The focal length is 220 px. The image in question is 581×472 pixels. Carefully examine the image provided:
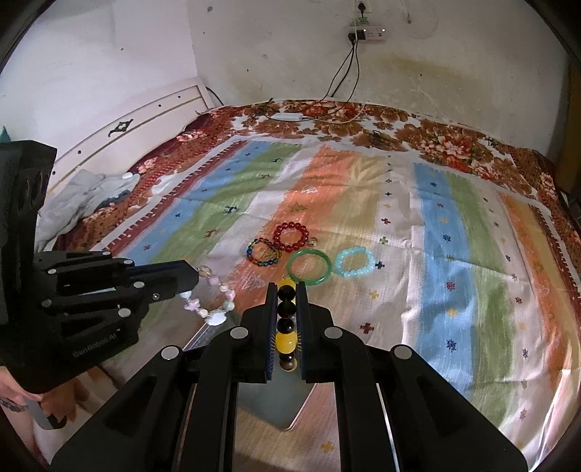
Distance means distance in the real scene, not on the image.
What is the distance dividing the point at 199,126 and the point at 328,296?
3.450 ft

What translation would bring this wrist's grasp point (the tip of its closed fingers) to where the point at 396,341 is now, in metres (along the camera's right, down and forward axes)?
(0.143, 0.104, 0.125)

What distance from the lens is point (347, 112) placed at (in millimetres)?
872

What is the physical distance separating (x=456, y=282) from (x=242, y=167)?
24.53 inches

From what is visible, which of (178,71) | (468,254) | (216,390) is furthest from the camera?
(178,71)

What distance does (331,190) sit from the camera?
52.2 cm

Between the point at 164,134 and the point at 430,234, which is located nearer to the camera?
the point at 430,234

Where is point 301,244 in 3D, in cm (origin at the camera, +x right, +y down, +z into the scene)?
(2.0, 1.2, 40.4)

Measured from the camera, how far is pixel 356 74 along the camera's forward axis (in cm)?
78.8

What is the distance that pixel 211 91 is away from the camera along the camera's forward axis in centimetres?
109.5

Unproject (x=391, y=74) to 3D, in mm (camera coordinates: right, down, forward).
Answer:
(452, -728, 719)

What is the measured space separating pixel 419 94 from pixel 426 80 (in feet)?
0.271

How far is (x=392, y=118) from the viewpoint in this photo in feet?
2.570

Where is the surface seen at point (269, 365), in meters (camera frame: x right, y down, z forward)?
(-0.007, 0.044, 0.068)

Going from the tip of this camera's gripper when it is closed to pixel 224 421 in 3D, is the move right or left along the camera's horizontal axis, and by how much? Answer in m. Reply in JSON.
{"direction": "left", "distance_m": 0.018}

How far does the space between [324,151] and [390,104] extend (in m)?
0.517

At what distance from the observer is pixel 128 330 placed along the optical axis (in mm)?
78

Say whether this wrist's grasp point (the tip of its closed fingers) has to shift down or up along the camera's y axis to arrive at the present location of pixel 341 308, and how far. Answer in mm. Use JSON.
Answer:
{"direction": "down", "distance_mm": 65}

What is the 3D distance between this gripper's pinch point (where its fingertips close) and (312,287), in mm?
213

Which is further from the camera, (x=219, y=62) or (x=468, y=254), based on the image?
(x=219, y=62)

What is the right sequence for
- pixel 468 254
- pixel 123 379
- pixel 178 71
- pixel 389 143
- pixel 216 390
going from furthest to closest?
pixel 178 71
pixel 389 143
pixel 468 254
pixel 123 379
pixel 216 390

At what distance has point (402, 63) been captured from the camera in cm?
65.7

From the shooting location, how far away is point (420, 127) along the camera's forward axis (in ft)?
2.401

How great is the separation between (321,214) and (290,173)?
0.635 ft

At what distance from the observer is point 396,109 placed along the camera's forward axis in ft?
2.610

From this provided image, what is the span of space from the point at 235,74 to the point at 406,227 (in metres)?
1.195

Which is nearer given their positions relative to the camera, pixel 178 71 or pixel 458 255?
pixel 458 255
